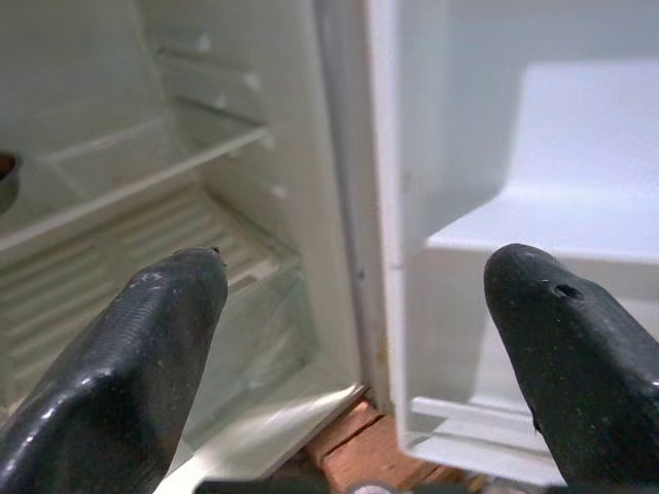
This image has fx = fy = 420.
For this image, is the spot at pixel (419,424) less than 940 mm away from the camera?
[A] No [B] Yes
[B] Yes
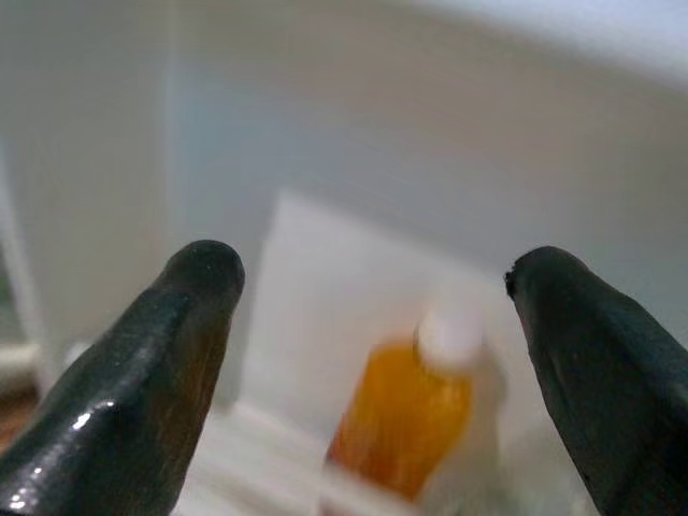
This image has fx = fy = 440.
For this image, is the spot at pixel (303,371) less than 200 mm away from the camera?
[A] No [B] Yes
[A] No
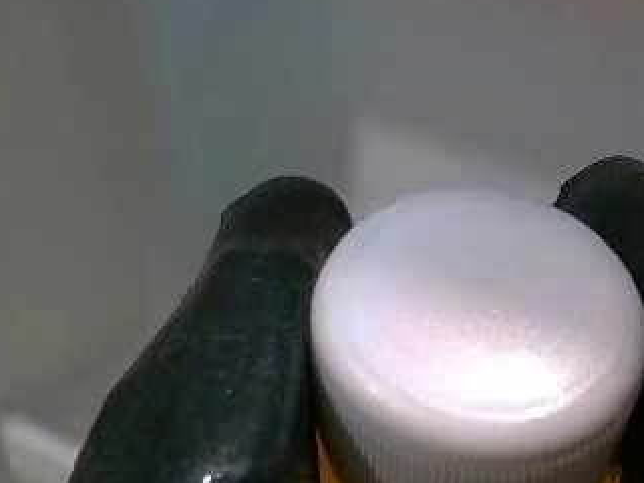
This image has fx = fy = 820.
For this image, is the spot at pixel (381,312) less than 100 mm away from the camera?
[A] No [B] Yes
[B] Yes
